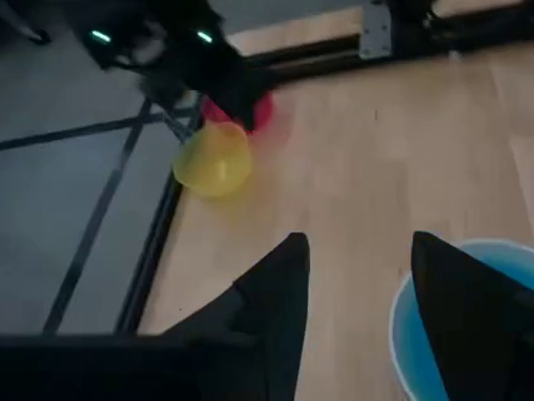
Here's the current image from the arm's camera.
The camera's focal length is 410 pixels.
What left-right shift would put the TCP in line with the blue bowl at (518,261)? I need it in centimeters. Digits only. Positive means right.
+14.5
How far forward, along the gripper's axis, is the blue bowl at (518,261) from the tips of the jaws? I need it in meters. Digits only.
0.187
